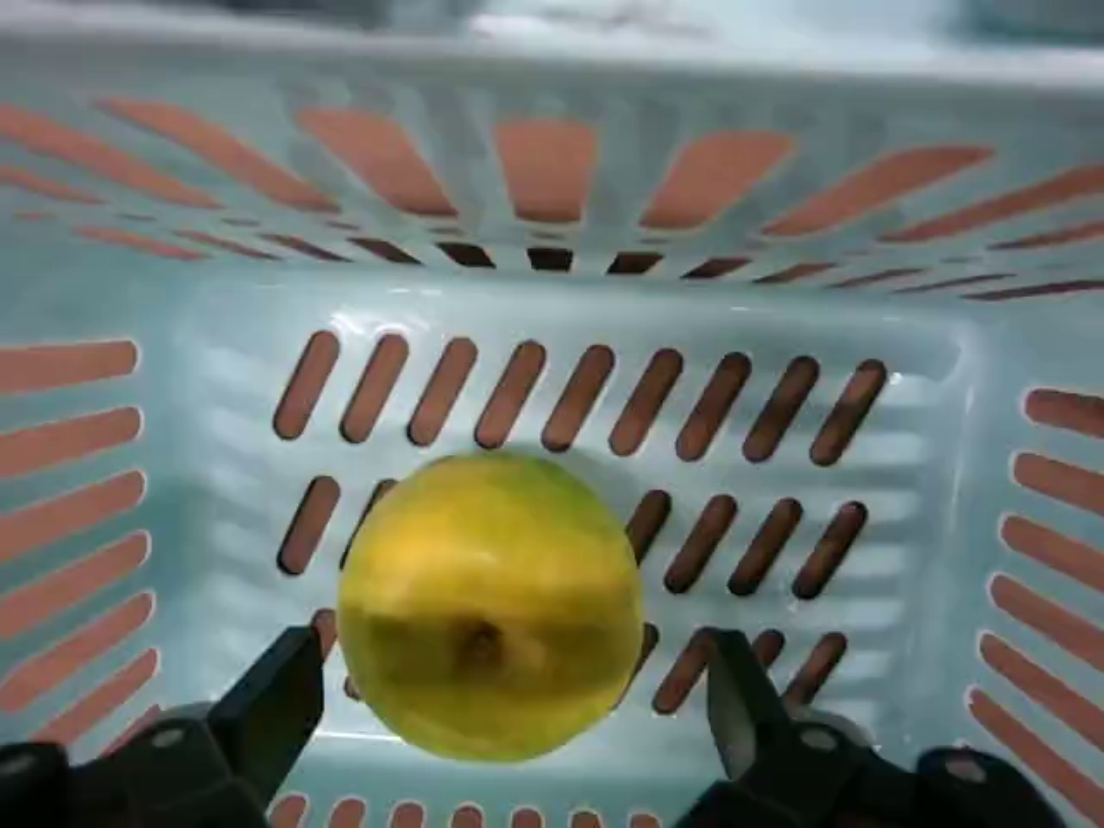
Please work out how wide the green apple at column 490, row 608 is. In millimetres, please. 77 mm
Range to the green apple at column 490, row 608? In millimetres, please. 158 mm
Can you tell how far the blue basket at column 966, row 373 is from the camera? In millimetres, please. 210 mm
